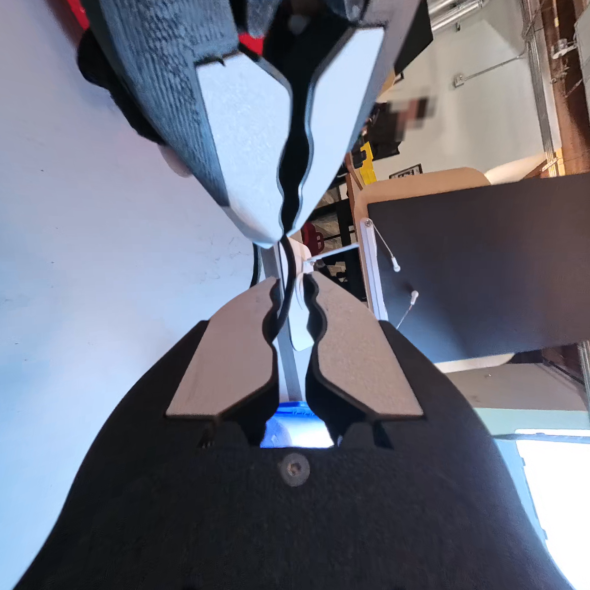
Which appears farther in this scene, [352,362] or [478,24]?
[478,24]

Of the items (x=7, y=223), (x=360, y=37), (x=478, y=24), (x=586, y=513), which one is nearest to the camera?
(x=360, y=37)

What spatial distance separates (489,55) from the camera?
3.583 meters

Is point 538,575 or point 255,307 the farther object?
point 255,307

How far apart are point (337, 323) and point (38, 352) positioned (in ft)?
0.590

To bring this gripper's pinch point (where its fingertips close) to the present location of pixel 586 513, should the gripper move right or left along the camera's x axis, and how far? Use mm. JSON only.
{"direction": "right", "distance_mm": 397}

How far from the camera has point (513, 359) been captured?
4.536 m

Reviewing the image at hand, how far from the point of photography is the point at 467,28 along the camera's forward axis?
143.51 inches

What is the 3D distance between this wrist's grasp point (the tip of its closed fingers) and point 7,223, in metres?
0.171

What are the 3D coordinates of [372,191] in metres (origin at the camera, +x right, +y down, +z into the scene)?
(0.135, -0.180, 0.432)

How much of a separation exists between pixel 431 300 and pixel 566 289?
227 millimetres

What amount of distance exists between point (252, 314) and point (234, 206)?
41 mm

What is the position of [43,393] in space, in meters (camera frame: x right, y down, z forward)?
(-0.150, 0.059, 0.147)

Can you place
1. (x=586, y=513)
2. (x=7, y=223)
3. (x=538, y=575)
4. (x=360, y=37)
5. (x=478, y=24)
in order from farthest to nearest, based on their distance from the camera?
(x=478, y=24)
(x=586, y=513)
(x=7, y=223)
(x=360, y=37)
(x=538, y=575)

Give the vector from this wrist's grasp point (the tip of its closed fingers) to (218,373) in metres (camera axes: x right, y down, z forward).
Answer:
(-0.022, 0.032, -0.070)

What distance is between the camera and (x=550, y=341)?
41.3 cm

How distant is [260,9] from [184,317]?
0.234 m

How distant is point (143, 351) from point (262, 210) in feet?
0.567

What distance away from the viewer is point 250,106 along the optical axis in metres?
0.067

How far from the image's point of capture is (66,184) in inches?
6.84

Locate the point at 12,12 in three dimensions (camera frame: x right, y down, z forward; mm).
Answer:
(-184, -184, 161)

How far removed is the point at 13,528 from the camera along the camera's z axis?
12.9cm

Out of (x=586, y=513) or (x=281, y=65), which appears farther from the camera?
(x=586, y=513)

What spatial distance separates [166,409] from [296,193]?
0.310 ft

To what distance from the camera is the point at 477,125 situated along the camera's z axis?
371.5 centimetres

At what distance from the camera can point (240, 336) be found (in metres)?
0.087

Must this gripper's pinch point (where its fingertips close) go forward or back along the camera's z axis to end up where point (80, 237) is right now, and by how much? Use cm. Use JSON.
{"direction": "forward", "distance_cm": 3.3}
